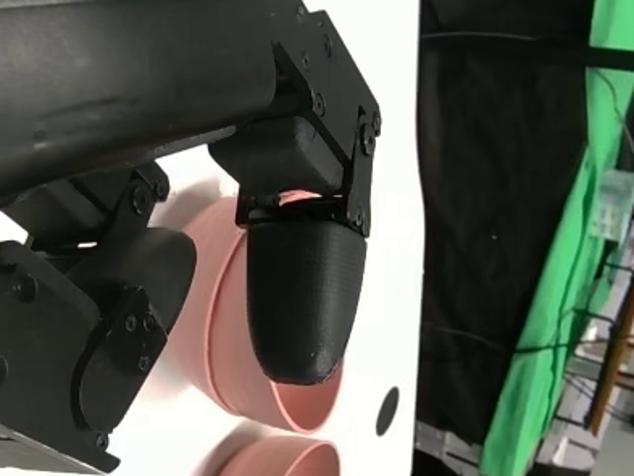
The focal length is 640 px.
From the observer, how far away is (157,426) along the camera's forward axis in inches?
13.92

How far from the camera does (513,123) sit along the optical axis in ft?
2.874

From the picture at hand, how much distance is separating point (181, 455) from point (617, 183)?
2.960 ft

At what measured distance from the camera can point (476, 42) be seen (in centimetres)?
82.6

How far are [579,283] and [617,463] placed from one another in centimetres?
60.5

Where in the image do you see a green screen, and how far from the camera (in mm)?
(586, 160), 879 mm

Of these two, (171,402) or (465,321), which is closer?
(171,402)

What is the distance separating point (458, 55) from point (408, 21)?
1.196 feet

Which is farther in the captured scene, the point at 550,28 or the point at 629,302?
the point at 629,302

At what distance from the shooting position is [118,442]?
327 mm

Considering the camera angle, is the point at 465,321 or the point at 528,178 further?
the point at 465,321

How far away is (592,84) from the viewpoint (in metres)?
0.816

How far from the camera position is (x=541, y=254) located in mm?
953

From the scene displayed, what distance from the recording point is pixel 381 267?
600 mm

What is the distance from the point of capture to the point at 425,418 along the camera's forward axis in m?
1.219

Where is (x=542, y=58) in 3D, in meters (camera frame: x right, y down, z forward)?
(0.274, -0.217, 0.801)

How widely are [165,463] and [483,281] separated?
743 millimetres

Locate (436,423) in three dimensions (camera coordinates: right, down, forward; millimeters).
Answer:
(226, 354, 1209)
